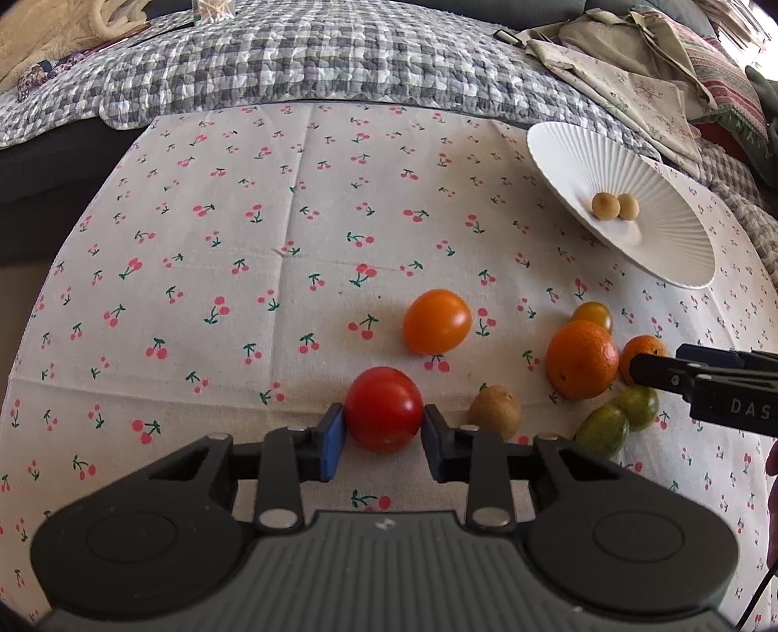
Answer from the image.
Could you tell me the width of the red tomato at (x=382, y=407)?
about 3.1cm
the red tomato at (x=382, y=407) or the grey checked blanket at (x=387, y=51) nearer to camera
the red tomato
